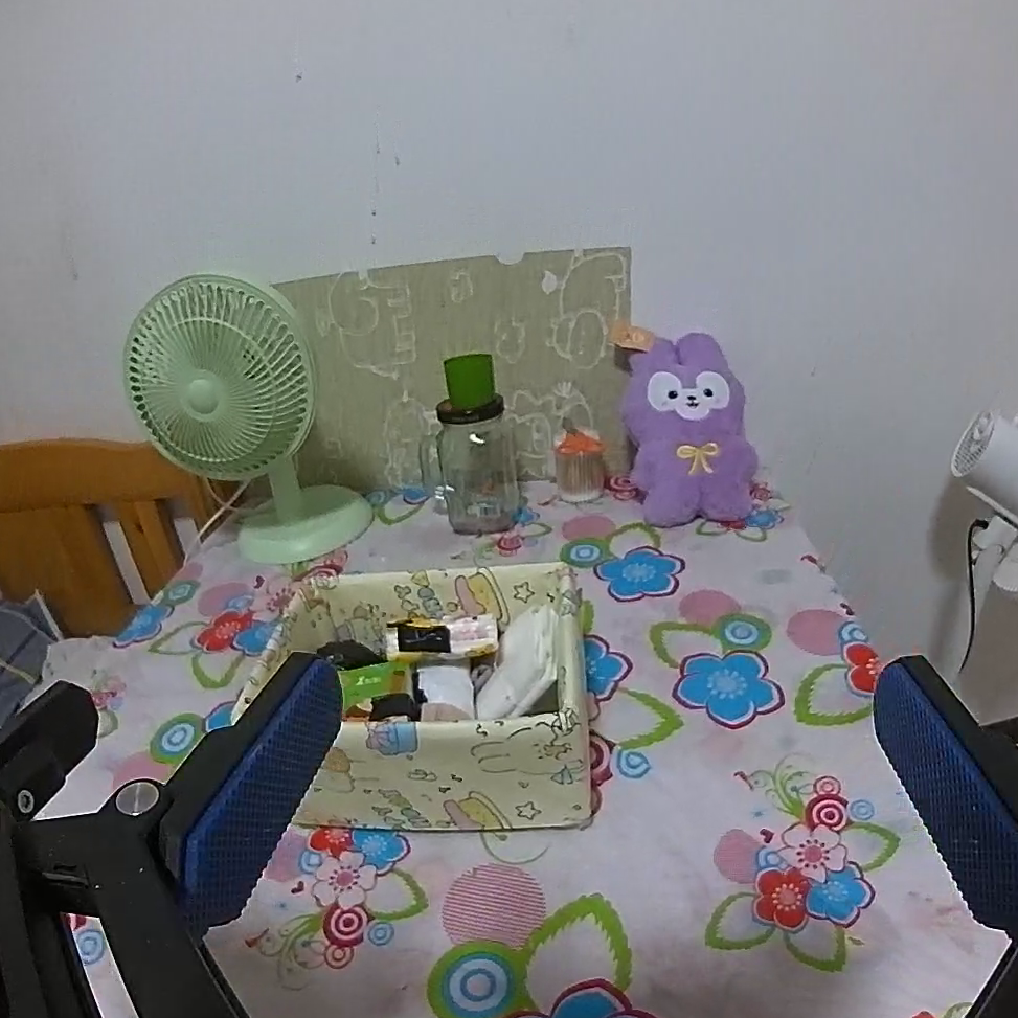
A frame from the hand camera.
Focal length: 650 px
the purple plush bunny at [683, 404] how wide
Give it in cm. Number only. 12.1
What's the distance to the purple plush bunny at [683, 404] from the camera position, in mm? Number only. 685
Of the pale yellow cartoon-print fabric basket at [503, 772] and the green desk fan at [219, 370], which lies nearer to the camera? pale yellow cartoon-print fabric basket
